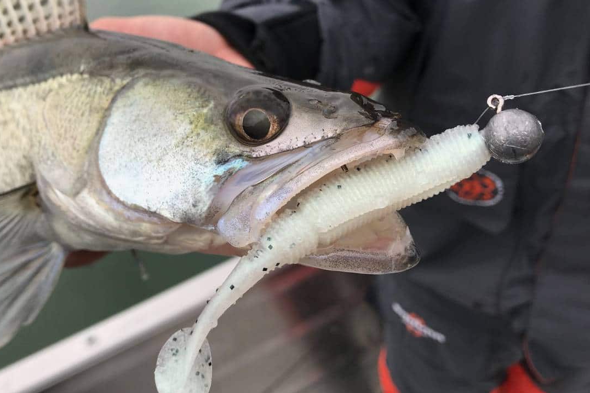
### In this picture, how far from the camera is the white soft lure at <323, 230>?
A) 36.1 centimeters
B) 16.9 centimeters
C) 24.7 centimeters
B

